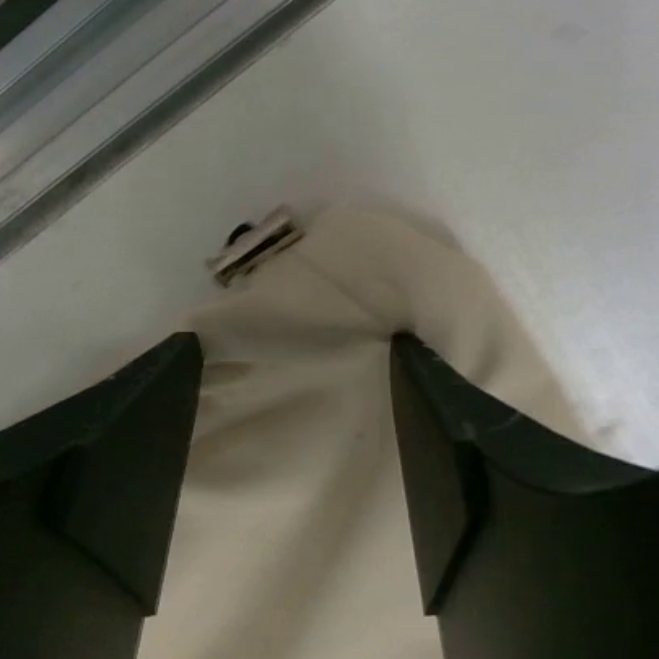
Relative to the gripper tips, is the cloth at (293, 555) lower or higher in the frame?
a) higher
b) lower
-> b) lower
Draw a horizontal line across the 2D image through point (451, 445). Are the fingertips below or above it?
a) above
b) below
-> a) above
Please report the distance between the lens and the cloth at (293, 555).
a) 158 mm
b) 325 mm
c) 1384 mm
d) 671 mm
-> a) 158 mm
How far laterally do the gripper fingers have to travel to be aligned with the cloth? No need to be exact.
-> left by 3 mm
